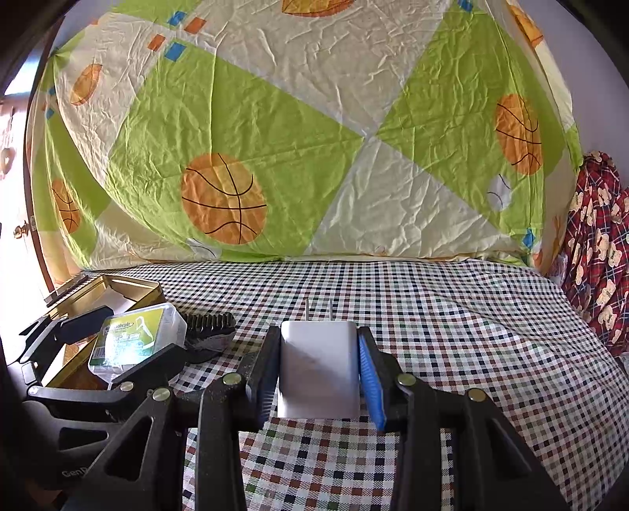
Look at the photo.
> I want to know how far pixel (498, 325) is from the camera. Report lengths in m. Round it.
0.23 m.
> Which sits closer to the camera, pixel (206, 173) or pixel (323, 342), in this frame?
Pixel (323, 342).
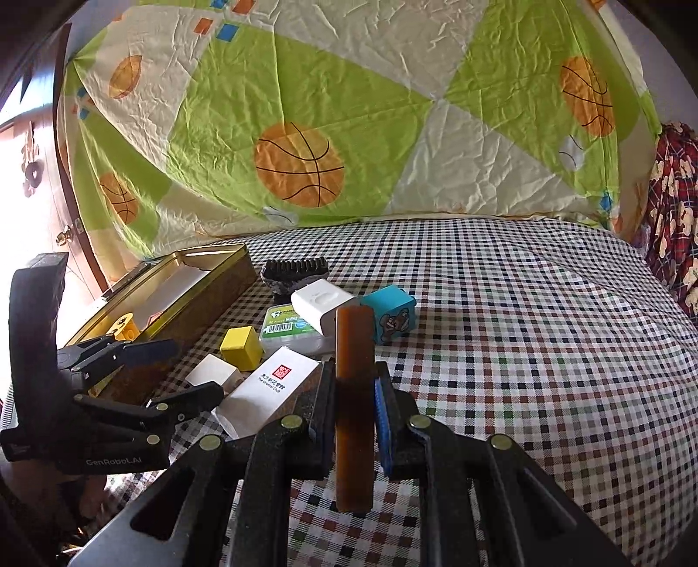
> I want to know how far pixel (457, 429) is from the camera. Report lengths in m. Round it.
0.14 m.
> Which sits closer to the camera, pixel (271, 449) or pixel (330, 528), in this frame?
Pixel (271, 449).
